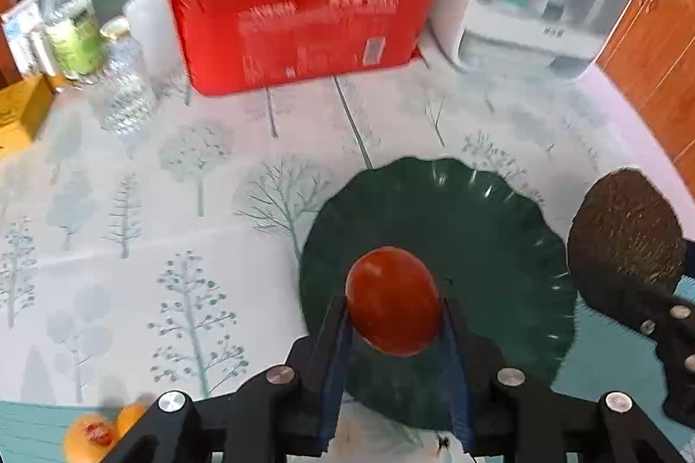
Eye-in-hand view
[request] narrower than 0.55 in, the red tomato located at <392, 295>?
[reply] No
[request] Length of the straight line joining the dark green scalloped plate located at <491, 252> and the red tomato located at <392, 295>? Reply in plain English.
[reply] ~9.2 in
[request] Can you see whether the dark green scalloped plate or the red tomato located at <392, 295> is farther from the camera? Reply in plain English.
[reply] The dark green scalloped plate is the farther one.
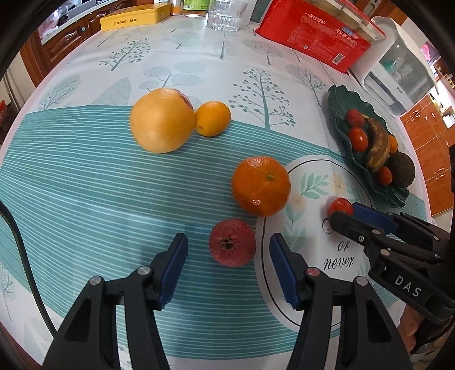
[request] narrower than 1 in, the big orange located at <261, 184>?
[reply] No
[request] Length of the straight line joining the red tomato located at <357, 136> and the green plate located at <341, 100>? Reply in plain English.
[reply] ~4.0 in
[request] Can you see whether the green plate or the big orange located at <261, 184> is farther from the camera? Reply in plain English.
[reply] The green plate is the farther one.
